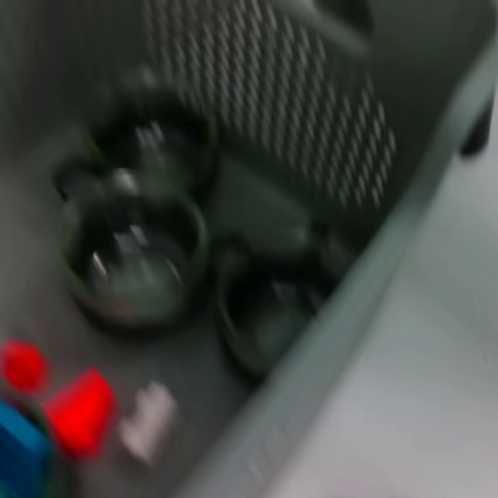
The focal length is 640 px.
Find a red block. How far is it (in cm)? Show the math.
Pixel: (80, 414)
Endpoints: (59, 437), (114, 395)
Apparent size = √((114 − 59)² + (437 − 395)²) = 69 px
True size ≈ 3.2 cm
Distance from the camera = focal length × true size / apparent size = 640 × 3.2 / 69 = 29.7 cm
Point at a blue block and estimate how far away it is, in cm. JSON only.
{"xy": [26, 449], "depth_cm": 26.8}
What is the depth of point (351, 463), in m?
0.32
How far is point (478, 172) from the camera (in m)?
0.43
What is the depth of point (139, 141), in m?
0.38
